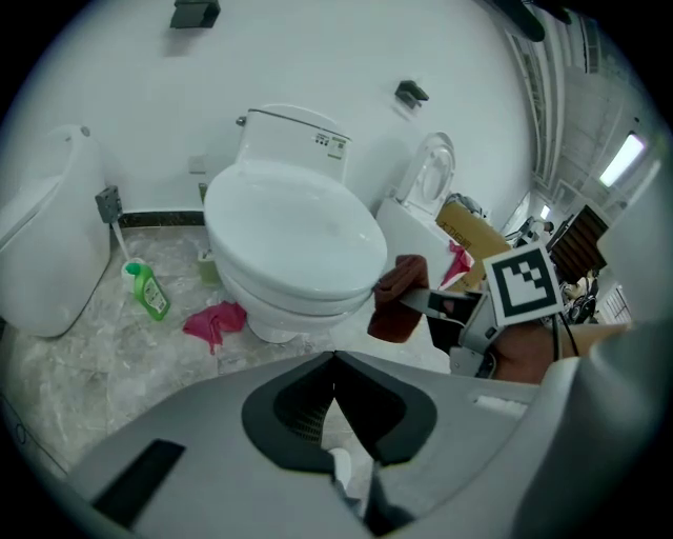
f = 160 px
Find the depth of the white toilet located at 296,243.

18.5cm.

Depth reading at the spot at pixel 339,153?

49.6cm.

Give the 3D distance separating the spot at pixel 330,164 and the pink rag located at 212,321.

67.9cm.

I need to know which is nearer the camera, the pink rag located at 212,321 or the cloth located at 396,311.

The cloth.

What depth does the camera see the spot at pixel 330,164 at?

51.5cm.

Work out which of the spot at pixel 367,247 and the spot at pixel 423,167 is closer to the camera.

The spot at pixel 367,247.

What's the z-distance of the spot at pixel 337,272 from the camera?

17.9cm.

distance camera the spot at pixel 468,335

11.8cm.

